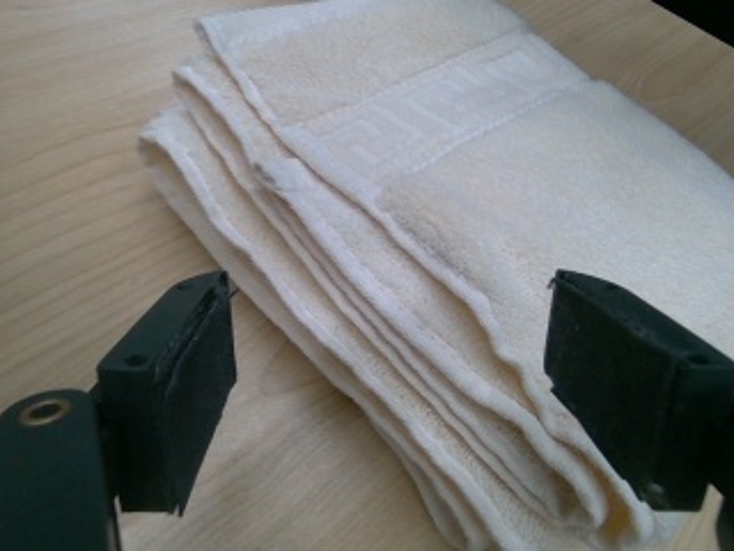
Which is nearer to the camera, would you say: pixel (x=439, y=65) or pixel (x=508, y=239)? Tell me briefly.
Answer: Pixel (x=508, y=239).
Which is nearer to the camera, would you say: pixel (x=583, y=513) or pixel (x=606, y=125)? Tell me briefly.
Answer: Pixel (x=583, y=513).
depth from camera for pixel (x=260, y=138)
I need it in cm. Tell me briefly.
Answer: 16.3 cm from the camera.
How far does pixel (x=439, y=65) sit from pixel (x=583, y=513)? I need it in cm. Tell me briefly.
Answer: Just about 16.7 cm.
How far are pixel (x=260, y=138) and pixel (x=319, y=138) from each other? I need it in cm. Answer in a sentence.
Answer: My estimate is 2.0 cm.
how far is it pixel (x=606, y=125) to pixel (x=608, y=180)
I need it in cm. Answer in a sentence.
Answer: My estimate is 3.1 cm.
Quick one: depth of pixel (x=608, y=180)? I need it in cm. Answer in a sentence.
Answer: Its depth is about 18.1 cm.
